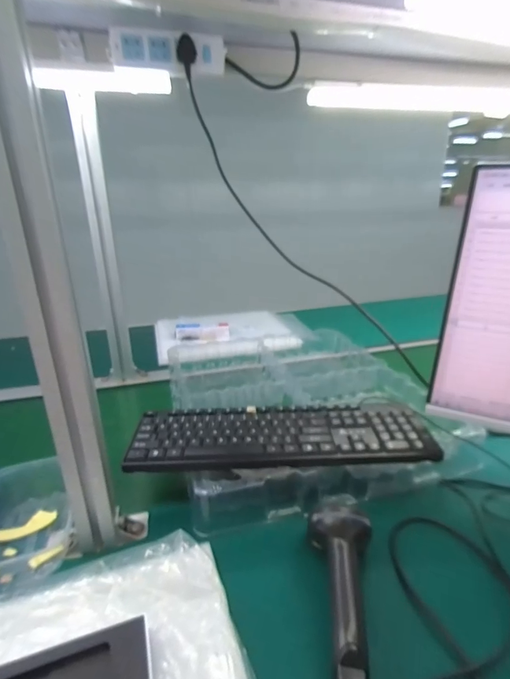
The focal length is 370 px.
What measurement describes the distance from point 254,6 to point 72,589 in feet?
2.445

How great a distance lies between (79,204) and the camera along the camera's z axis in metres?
0.692

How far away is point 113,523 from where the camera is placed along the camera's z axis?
44.1 cm

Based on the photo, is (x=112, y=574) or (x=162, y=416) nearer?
(x=112, y=574)

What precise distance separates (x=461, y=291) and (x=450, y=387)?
0.133 m

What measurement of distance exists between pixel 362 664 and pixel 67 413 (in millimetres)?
342

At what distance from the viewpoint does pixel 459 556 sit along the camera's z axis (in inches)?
16.18

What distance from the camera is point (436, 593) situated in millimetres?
379

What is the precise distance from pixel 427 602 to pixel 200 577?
0.231m

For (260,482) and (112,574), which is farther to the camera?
(260,482)

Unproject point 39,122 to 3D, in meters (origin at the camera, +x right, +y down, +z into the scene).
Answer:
(-0.171, -0.172, 0.292)

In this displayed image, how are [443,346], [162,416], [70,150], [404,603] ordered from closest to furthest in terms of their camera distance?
[404,603]
[443,346]
[162,416]
[70,150]

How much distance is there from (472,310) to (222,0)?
0.517m

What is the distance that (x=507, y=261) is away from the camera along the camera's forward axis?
41.4 centimetres

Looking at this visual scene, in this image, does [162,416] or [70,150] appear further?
[70,150]

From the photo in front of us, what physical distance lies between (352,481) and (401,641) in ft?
0.604

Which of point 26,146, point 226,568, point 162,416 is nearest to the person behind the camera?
point 26,146

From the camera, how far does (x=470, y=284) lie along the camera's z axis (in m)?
0.436

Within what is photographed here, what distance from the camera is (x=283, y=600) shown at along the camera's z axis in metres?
0.417

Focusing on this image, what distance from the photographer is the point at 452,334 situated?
467 mm

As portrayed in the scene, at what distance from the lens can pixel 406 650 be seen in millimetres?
333

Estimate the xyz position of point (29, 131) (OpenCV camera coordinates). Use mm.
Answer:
(-174, -160, 285)

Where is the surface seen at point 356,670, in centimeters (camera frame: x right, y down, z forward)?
(8.2, 26.6, 29.7)
